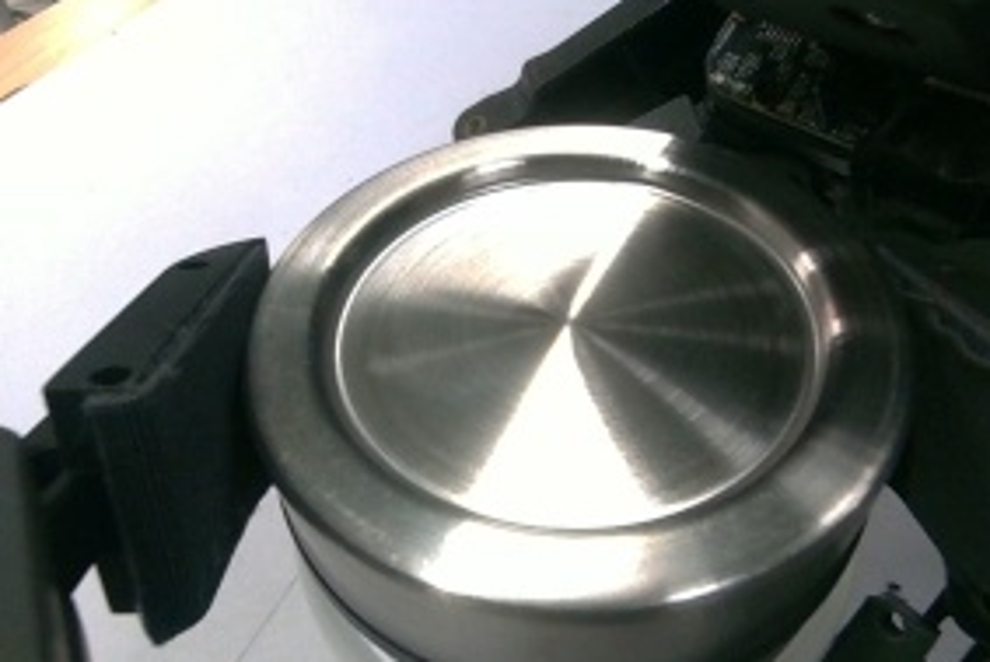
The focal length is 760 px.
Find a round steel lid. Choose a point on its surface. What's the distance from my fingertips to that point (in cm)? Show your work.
Where the fingertips would meet: pixel (551, 328), depth ≈ 10.8 cm
Round steel lid: pixel (575, 366), depth ≈ 8.6 cm
Ahead = object depth - fingertip depth = 8.6 - 10.8 = -2.2 cm
Right of the fingertips ≈ 0.2 cm
Down from the fingertips ≈ 0.5 cm
Distance = √(ahead² + right² + down²) = √((-2.2)² + 0.2² + 0.5²) = 2.3 cm
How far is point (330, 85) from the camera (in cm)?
40.8
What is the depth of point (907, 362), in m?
0.083
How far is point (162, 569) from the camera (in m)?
0.077
